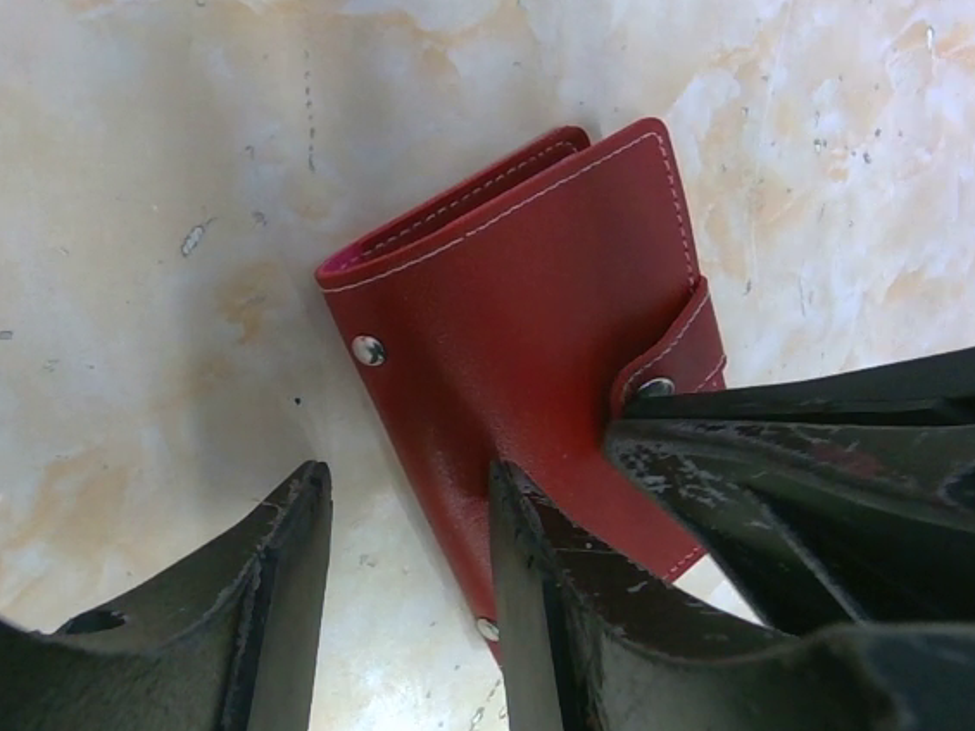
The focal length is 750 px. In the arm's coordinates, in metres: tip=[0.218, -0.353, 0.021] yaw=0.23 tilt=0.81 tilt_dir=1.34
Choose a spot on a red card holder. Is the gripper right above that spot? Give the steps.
Red card holder: at (518, 300)
Spot straight below the gripper: (395, 473)
Offset right in the picture ~ 0.020 m
Offset up in the picture ~ 0.036 m
Picture right, in the arm's axes = (cos(yaw), sin(yaw)) = (cos(0.23), sin(0.23)) = (0.974, 0.228)
Picture up, in the arm's axes = (-sin(yaw), cos(yaw)) = (-0.228, 0.974)
Move = offset right * picture right + offset up * picture up = 0.020 * (0.974, 0.228) + 0.036 * (-0.228, 0.974) = (0.011, 0.040) m
New position = tip + move = (0.218, -0.353) + (0.011, 0.040) = (0.229, -0.313) m
Length of the move = sqrt(0.011**2 + 0.040**2) = 0.041 m
Lined up (within 0.02 m)? 0.041 >= 0.02, so no
